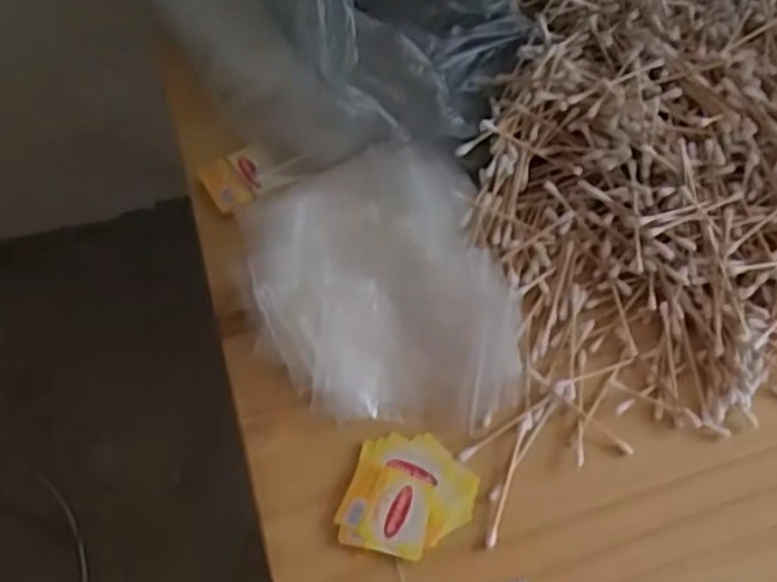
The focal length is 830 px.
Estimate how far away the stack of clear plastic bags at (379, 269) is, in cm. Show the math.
Endpoints: (386, 143), (386, 420)
True size ≈ 16.1 cm
Size in pixels = 420 - 143 = 277 px
Distance = focal length * true size / size in pixels = 830 * 16.1 / 277 = 48.2 cm
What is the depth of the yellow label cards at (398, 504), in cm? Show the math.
Endpoints: (342, 498), (476, 497)
True size ≈ 7.1 cm
Size in pixels = sqrt((476 - 342)^2 + (498 - 497)^2) = 134 px
Distance = focal length * true size / size in pixels = 830 * 7.1 / 134 = 44.0 cm
